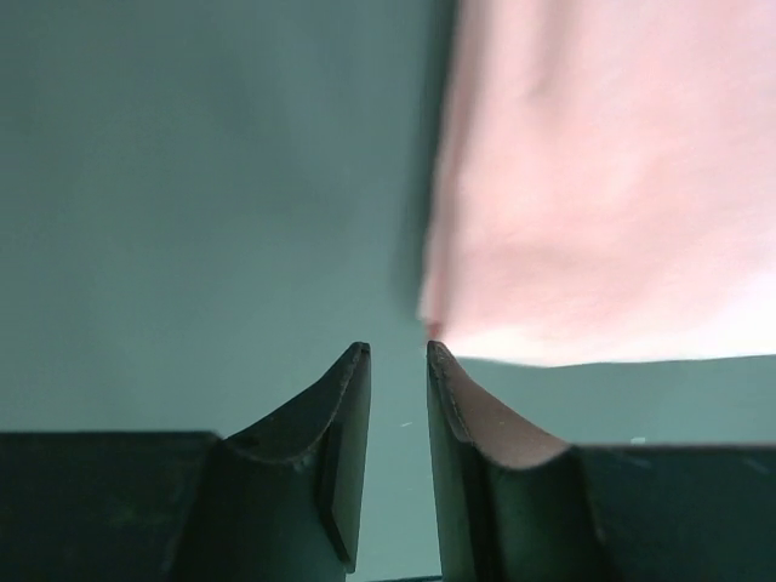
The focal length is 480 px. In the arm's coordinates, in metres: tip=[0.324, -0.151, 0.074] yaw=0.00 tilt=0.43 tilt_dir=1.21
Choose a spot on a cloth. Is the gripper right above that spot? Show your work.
Cloth: pixel (602, 230)
Where the gripper would land: (375, 269)
Gap right in the picture: about 0.084 m
Gap up in the picture: about 0.023 m
Picture right, in the arm's axes = (cos(yaw), sin(yaw)) = (cos(0.00), sin(0.00)) = (1.000, 0.000)
Picture up, in the arm's axes = (-sin(yaw), cos(yaw)) = (0.000, 1.000)
Move = gap right * picture right + gap up * picture up = 0.084 * (1.000, 0.000) + 0.023 * (0.000, 1.000) = (0.084, 0.023) m
New position = tip + move = (0.324, -0.151) + (0.084, 0.023) = (0.408, -0.128) m
Length of the move = sqrt(0.084^2 + 0.023^2) = 0.087 m
Lined up (within 0.02 m)? 0.087 >= 0.02, so no
